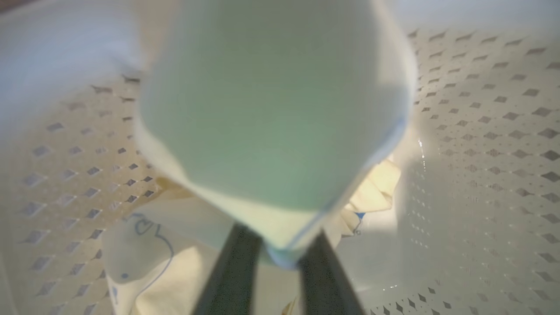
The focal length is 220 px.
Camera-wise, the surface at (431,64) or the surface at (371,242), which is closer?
surface at (431,64)
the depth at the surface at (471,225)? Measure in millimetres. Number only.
141
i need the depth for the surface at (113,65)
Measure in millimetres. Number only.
88
